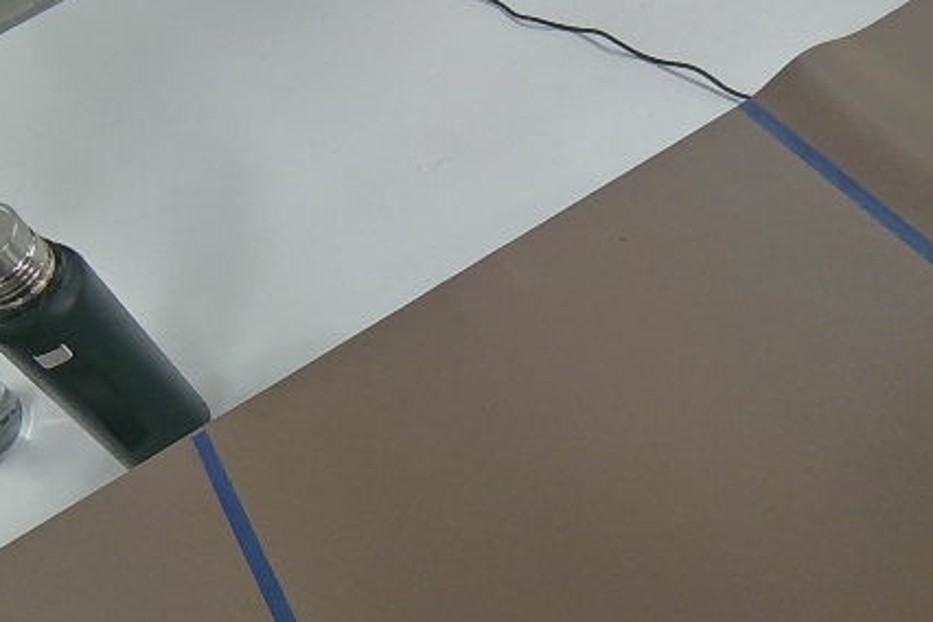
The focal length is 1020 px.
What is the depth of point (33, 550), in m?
0.580
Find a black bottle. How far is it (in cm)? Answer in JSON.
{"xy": [40, 303], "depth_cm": 56.4}
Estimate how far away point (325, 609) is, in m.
0.524
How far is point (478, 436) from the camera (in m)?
0.562
